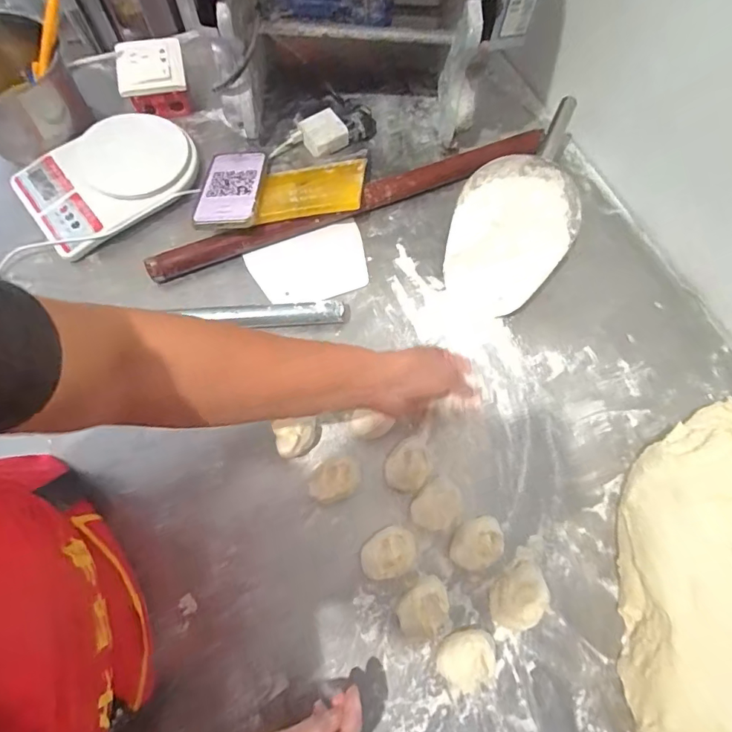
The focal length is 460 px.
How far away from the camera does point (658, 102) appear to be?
0.647 metres

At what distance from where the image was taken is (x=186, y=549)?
1.588 feet

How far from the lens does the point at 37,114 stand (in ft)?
1.831

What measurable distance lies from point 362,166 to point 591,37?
0.370 m

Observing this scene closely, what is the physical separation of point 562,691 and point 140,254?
0.677 m

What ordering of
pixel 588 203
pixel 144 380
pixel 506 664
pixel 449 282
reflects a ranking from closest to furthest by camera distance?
1. pixel 144 380
2. pixel 506 664
3. pixel 449 282
4. pixel 588 203

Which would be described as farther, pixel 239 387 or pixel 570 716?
pixel 570 716

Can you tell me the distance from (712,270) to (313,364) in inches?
25.49

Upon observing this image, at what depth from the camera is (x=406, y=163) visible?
654mm

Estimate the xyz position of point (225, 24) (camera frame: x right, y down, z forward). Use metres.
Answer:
(-0.150, -0.365, 0.499)

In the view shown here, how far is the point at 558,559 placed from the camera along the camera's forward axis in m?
0.499

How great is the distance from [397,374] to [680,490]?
312 mm

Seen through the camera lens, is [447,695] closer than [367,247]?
Yes

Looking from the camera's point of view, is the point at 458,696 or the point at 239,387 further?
the point at 458,696

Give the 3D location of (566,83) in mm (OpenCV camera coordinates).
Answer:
(289, -407, 669)

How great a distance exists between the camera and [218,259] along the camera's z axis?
59.8 cm

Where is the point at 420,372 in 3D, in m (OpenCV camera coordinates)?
(0.048, 0.006, 0.409)

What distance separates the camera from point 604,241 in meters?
0.625

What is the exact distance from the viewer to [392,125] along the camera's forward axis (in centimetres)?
68.3

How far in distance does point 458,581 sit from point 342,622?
0.127 metres

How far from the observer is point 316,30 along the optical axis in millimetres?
560

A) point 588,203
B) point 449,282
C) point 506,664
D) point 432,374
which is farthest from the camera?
point 588,203

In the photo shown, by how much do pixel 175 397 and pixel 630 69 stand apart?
73.5cm
